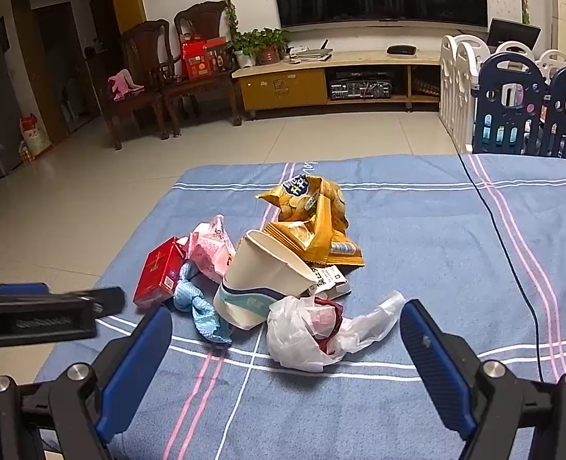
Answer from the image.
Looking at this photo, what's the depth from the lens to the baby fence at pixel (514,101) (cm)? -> 106 cm
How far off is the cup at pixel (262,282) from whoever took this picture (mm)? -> 290 mm
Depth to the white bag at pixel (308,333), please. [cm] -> 24 cm
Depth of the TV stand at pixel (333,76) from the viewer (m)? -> 2.00 m
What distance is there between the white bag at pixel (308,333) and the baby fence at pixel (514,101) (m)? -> 1.47 m
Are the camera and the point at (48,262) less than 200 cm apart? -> yes
